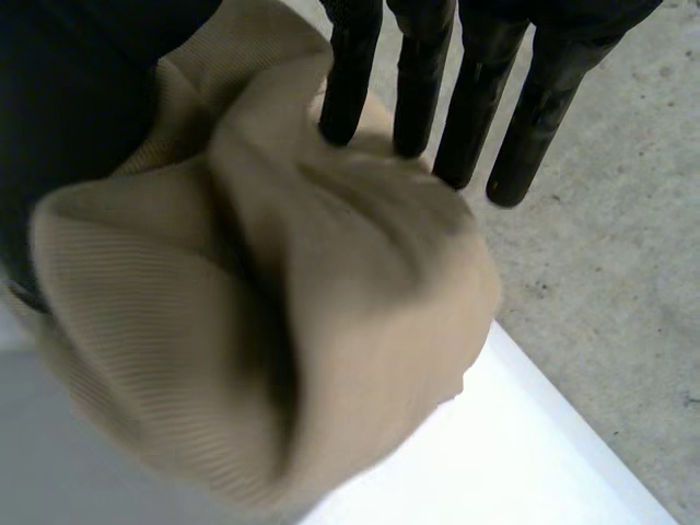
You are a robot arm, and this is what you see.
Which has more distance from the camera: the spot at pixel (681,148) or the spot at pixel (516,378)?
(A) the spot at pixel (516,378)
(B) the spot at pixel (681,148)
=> (B) the spot at pixel (681,148)
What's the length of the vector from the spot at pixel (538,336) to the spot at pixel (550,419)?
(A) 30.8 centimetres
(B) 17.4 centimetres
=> (B) 17.4 centimetres
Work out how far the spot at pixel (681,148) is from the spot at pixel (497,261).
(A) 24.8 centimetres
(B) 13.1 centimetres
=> (A) 24.8 centimetres
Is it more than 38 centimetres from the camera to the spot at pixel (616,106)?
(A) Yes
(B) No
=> (A) Yes
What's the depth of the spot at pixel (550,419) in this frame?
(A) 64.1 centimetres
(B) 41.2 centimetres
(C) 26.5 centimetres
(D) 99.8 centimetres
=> (B) 41.2 centimetres
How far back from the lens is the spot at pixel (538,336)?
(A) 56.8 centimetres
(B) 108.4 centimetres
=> (A) 56.8 centimetres
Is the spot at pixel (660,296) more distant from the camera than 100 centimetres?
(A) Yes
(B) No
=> (B) No
